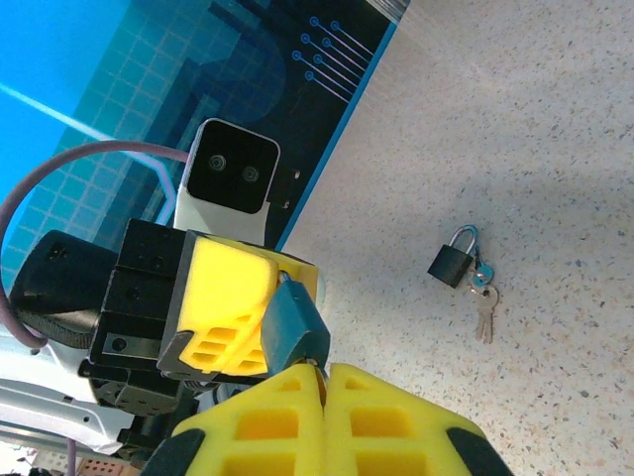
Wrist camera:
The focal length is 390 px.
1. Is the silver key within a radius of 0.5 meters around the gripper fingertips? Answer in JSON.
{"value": true}
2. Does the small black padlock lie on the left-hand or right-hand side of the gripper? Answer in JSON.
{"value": "right"}
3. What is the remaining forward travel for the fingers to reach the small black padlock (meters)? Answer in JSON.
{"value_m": 0.197}
